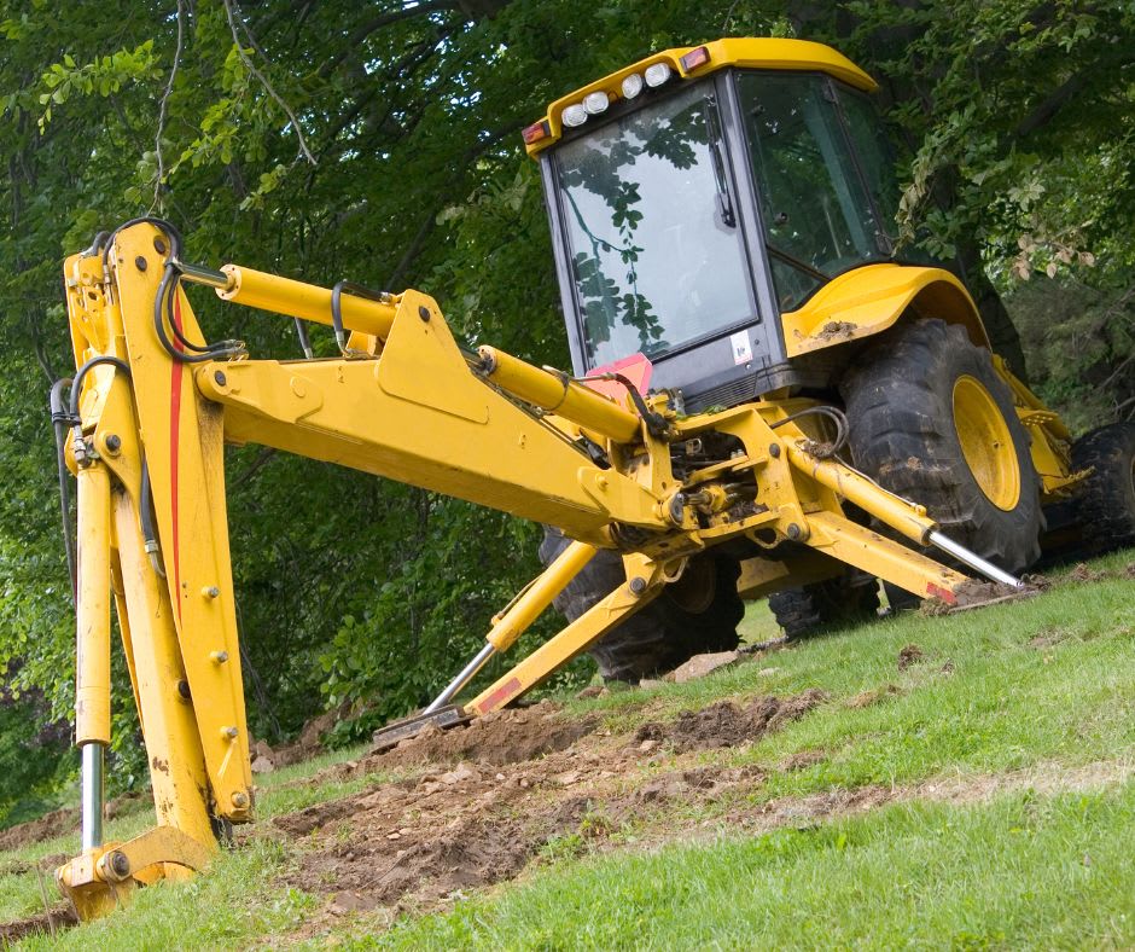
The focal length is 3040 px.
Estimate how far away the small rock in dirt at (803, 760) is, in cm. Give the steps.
Endpoints: (780, 765), (825, 756)
Real size ≈ 14.3 cm
Apparent size = √((825 - 780)² + (765 - 756)²) = 46 px
Distance from the camera = focal length × real size / apparent size = 3040 × 14.3 / 46 = 945.0 cm
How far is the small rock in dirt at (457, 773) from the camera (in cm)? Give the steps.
Endpoints: (438, 779), (476, 768)
Real size ≈ 15.3 cm
Apparent size = √((476 - 438)² + (779 - 768)²) = 40 px
Distance from the camera = focal length × real size / apparent size = 3040 × 15.3 / 40 = 1162.8 cm
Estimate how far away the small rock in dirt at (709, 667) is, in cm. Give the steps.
Endpoints: (672, 675), (740, 653)
Real size ≈ 38.5 cm
Apparent size = √((740 - 672)² + (675 - 653)²) = 71 px
Distance from the camera = focal length × real size / apparent size = 3040 × 38.5 / 71 = 1648.5 cm
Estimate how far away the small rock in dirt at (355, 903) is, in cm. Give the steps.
Endpoints: (328, 908), (376, 902)
Real size ≈ 13.1 cm
Apparent size = √((376 - 328)² + (908 - 902)²) = 48 px
Distance from the camera = focal length × real size / apparent size = 3040 × 13.1 / 48 = 829.7 cm
